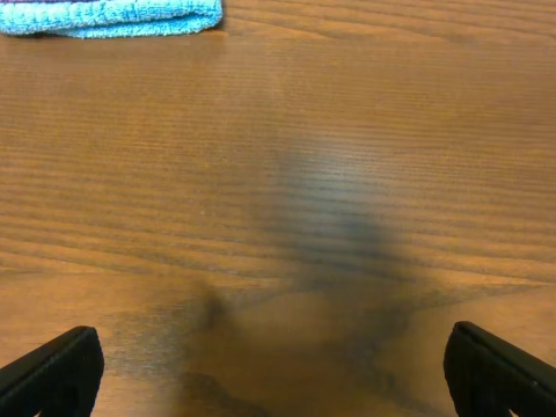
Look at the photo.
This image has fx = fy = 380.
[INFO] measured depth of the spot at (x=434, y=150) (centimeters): 23
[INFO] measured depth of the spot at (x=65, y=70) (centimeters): 25
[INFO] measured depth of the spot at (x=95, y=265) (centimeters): 18
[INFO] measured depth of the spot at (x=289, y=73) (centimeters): 25
